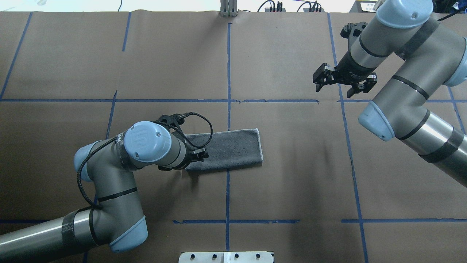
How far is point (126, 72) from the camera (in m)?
0.933
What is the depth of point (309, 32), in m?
1.003
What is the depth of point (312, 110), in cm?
88.9
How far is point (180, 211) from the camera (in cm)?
76.5
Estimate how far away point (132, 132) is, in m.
0.478
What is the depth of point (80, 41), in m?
0.979
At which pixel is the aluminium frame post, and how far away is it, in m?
(228, 8), 0.990 m
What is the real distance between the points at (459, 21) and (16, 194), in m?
1.704
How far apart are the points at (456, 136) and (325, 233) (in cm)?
43.1
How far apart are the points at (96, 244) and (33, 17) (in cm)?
102.0
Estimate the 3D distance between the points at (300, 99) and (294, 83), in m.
0.069
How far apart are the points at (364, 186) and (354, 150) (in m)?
0.117
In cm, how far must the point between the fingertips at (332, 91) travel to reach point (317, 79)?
9.5
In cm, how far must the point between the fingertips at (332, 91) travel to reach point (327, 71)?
11.5
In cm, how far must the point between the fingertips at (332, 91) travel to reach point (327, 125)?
16.4
